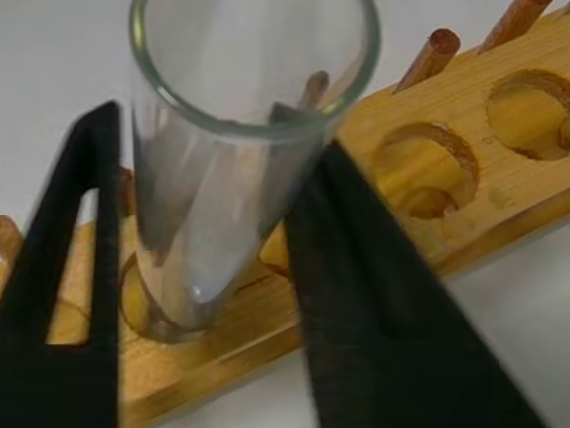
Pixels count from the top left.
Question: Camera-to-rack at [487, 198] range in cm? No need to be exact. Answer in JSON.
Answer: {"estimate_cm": 16}

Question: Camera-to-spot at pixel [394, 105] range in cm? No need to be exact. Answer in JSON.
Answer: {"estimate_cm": 17}

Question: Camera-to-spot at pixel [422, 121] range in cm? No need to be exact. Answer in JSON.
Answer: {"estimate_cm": 16}

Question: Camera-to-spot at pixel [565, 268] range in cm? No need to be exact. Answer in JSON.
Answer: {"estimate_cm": 25}

